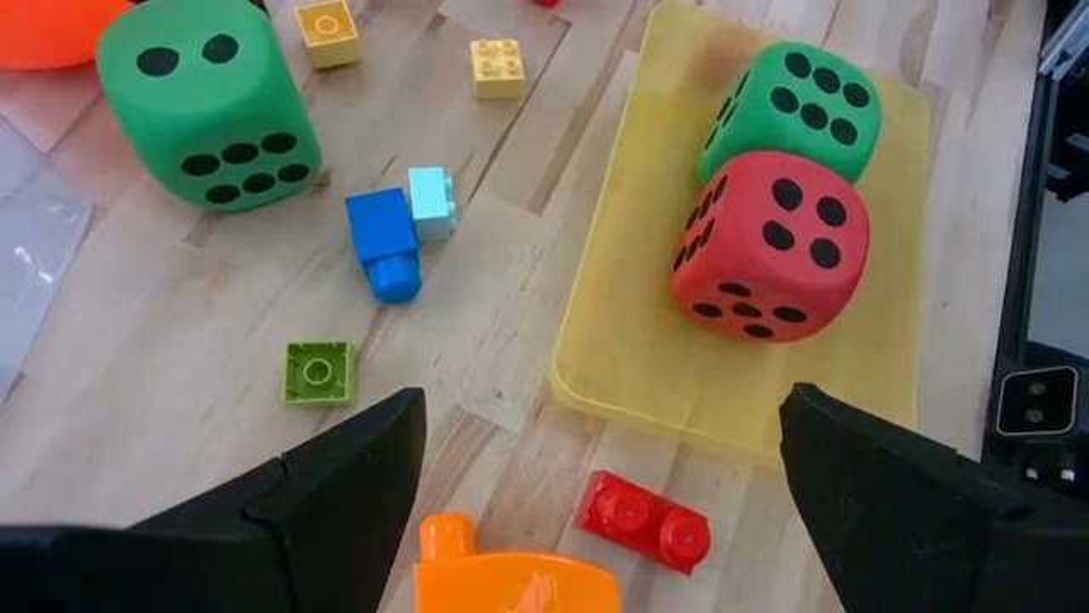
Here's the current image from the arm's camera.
- If the lime square brick seen at (319, 373) and the small red brick seen at (645, 515) are sorted by x with reverse=False, which ends up last, the lime square brick seen at (319, 373) or the small red brick seen at (645, 515)?
- The small red brick
- Which side of the blue brick seen at (383, 240) would I tap, left or right as seen in the image, to move it closer to the small red brick seen at (645, 515)?
- Left
